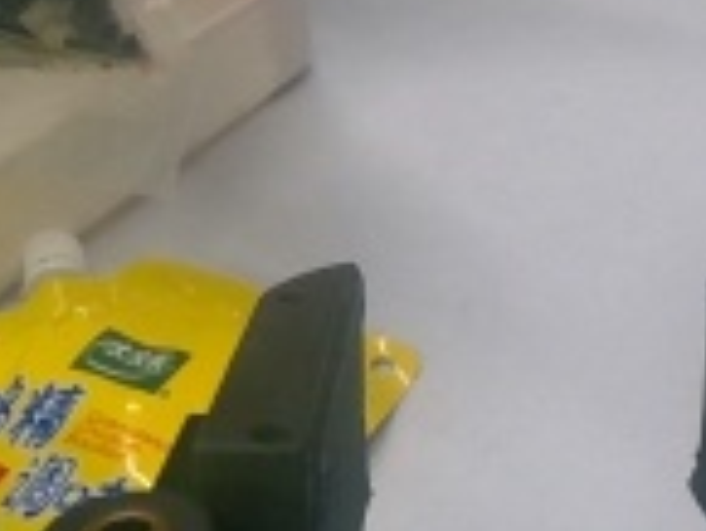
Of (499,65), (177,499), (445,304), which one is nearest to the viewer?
(177,499)

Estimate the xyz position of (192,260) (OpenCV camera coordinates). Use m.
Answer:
(-0.055, -0.002, 0.374)

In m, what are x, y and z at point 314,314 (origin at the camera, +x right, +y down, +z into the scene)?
(-0.003, 0.004, 0.092)

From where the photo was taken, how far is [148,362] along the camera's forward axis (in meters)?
0.316

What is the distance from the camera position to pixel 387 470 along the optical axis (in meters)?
0.291

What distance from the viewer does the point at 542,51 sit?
1.415ft

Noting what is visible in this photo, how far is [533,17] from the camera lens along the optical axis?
45.2 centimetres

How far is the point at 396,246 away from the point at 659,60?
5.47 inches

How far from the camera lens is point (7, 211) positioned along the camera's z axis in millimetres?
356

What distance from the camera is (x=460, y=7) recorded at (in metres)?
0.470

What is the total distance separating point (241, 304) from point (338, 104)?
0.126 meters

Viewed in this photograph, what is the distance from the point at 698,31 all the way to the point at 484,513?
0.241 meters

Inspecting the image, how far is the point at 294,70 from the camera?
0.439 metres

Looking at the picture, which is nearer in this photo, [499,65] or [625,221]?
[625,221]

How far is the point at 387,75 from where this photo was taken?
43.8cm

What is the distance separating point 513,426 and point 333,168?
14.3cm

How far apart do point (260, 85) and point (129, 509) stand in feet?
1.196

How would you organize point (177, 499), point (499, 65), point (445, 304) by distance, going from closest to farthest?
point (177, 499), point (445, 304), point (499, 65)

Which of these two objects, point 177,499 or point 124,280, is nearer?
point 177,499

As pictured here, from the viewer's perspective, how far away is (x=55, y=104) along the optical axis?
361 mm

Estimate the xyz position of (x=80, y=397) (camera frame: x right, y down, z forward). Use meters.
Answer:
(-0.077, 0.037, 0.309)

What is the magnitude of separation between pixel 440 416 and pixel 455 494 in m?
0.027
